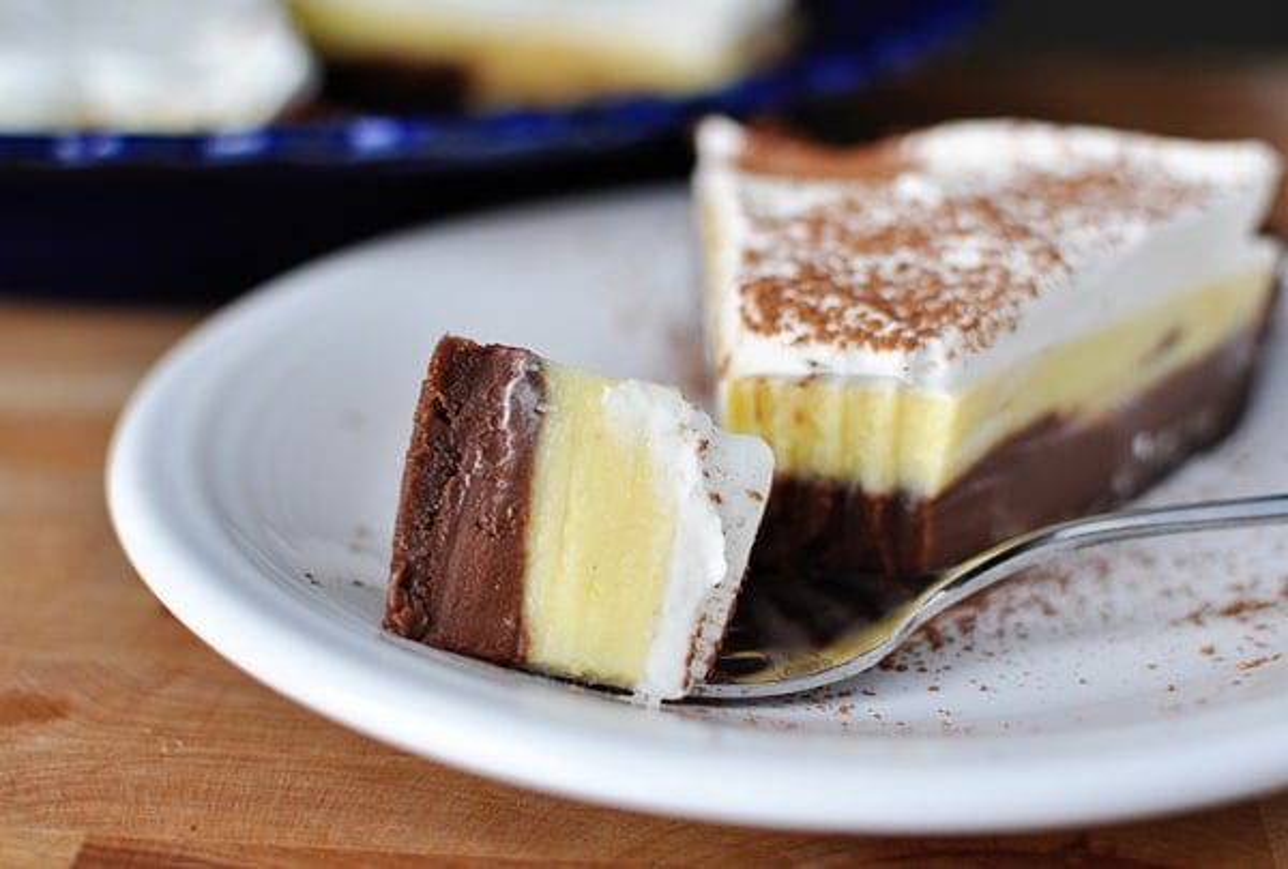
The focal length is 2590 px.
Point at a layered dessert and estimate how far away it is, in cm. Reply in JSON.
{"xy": [975, 325], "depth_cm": 34.2}
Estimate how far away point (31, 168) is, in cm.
42.6
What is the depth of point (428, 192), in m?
0.464
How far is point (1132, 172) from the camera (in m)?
0.401
